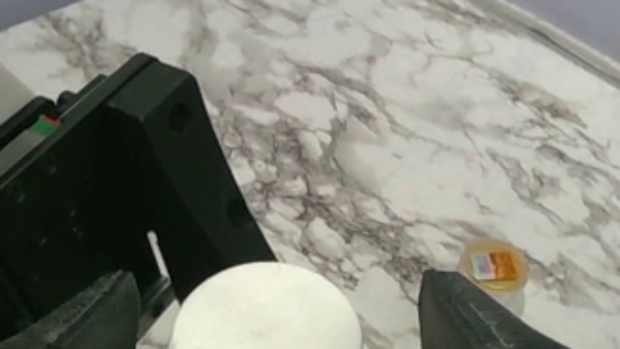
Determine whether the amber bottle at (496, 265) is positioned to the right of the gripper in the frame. Yes
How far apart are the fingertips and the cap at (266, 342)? 0.012 m, roughly.
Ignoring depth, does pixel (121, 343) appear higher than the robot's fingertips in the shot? No.
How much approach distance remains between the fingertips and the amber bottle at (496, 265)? 0.152 m forward.
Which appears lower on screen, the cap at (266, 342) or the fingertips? In the photo, the cap at (266, 342) appears lower than the fingertips.
